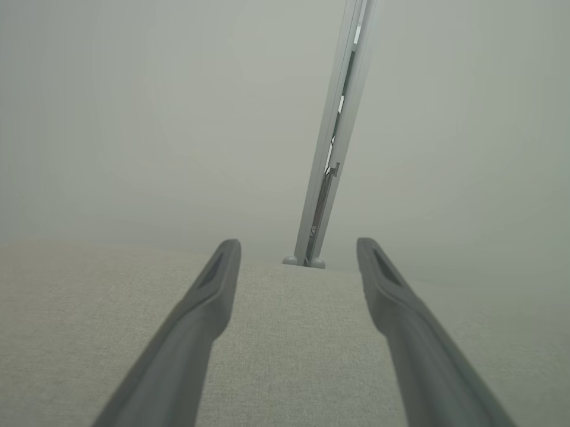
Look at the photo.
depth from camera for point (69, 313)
From the lens, point (69, 313) is about 11.6 in away.
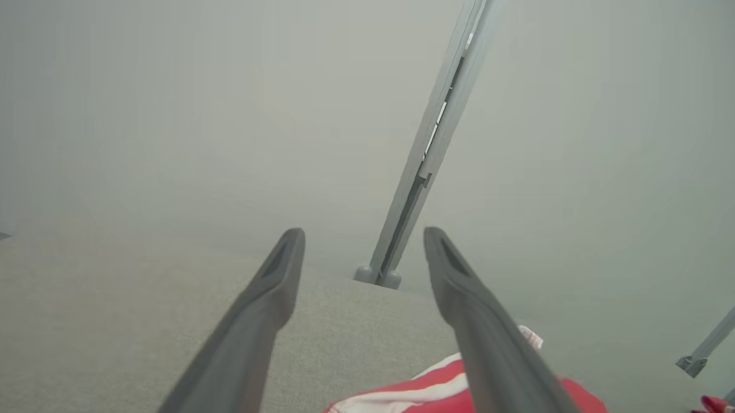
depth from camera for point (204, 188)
From the lens, point (204, 188) is about 25.4 in away.
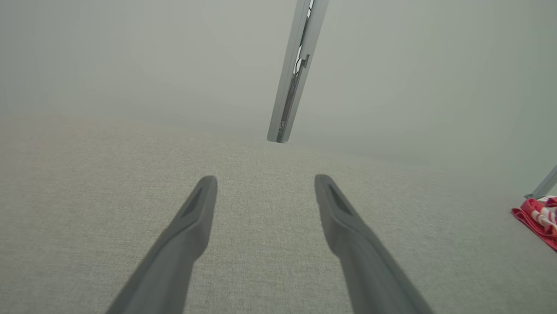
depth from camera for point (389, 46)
From the lens, point (389, 46) is about 26.8 in away.
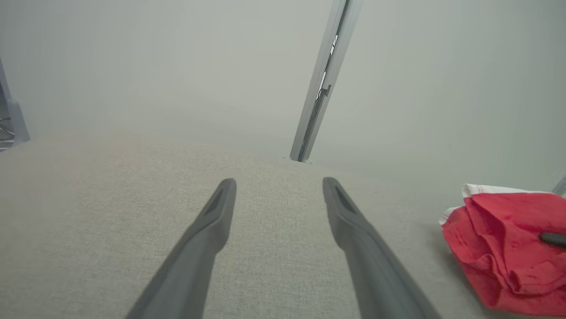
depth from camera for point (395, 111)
From the lens, point (395, 111) is about 27.6 in away.
